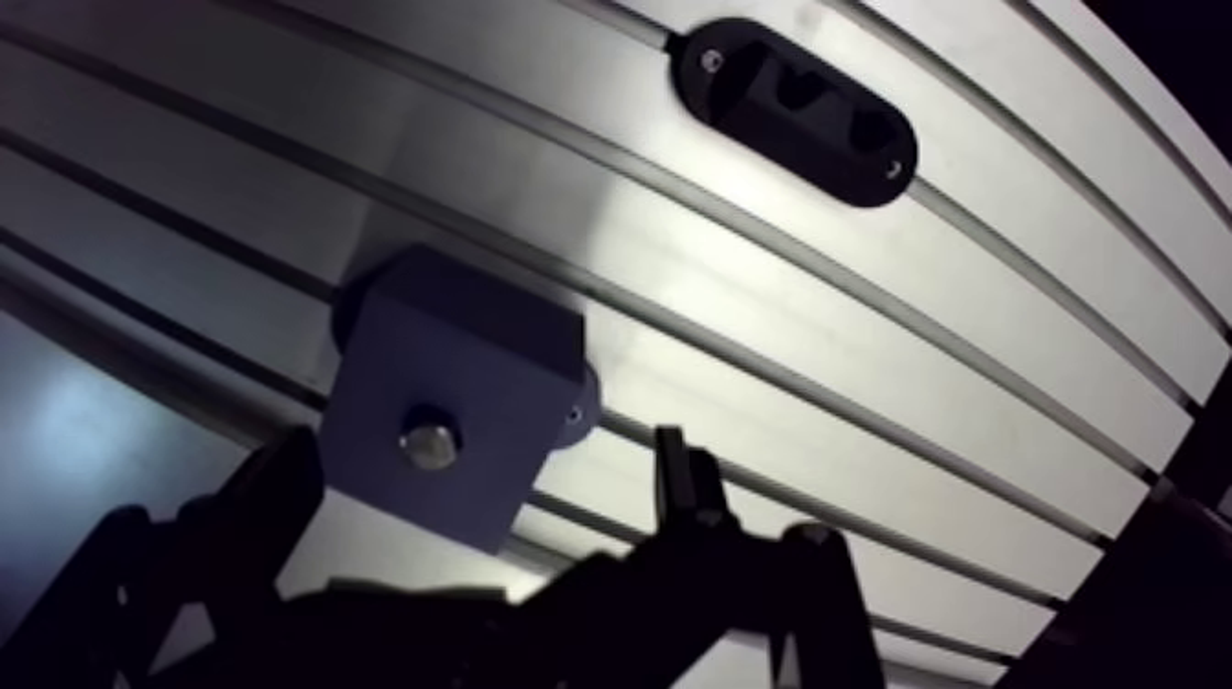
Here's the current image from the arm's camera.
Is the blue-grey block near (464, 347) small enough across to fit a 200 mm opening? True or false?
true
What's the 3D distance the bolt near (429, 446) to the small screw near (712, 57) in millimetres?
approx. 169 mm
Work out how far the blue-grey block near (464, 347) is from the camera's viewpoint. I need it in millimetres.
approx. 214 mm
